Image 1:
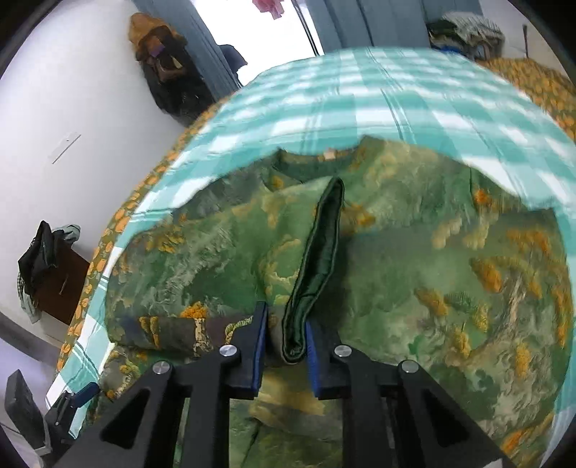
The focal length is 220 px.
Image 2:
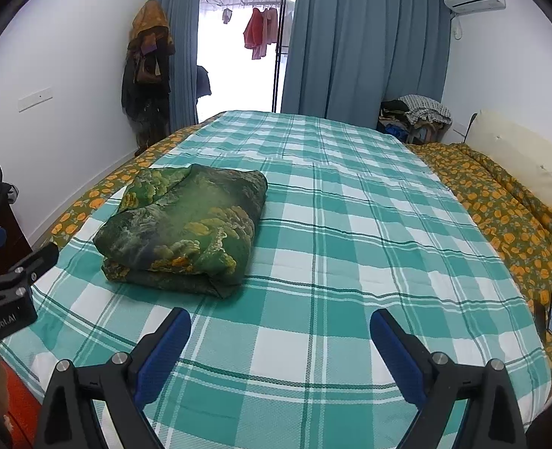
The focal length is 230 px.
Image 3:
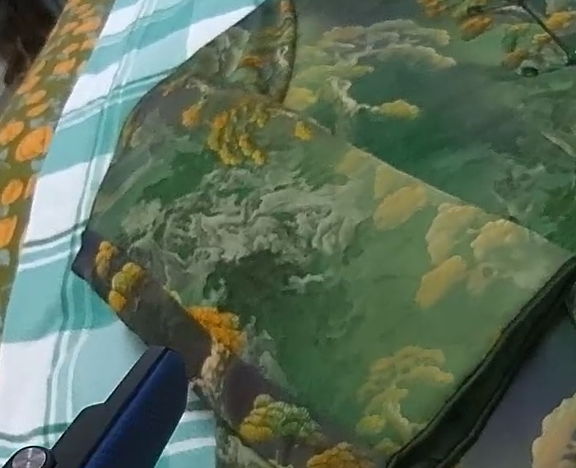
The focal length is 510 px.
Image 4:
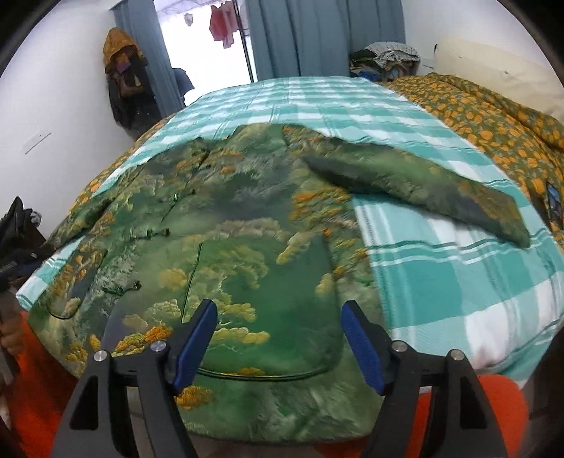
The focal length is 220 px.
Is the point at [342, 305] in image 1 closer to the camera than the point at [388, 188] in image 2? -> Yep
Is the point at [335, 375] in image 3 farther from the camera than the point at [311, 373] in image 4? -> Yep
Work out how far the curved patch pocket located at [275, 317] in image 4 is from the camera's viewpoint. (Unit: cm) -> 17 cm
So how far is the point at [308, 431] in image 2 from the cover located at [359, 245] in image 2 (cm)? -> 39 cm
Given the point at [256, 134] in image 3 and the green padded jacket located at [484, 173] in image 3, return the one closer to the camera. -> The green padded jacket located at [484, 173] in image 3
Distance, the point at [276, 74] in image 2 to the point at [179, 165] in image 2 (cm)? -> 207 cm
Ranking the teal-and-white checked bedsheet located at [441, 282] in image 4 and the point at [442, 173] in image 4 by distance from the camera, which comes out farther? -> The point at [442, 173] in image 4
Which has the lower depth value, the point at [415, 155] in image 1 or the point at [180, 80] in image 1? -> The point at [415, 155] in image 1
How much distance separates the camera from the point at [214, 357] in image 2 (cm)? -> 27 cm
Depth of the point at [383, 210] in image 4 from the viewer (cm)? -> 26 cm
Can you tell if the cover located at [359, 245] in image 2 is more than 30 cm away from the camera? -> Yep
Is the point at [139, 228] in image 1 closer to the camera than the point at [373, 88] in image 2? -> Yep
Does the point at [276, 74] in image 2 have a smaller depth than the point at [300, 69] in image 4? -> Nope
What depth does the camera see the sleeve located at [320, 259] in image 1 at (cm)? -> 13 cm
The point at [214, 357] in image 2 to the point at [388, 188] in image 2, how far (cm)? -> 76 cm
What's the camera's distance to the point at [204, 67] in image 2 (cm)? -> 250 cm
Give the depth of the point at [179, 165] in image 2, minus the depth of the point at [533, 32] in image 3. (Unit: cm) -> 45 cm
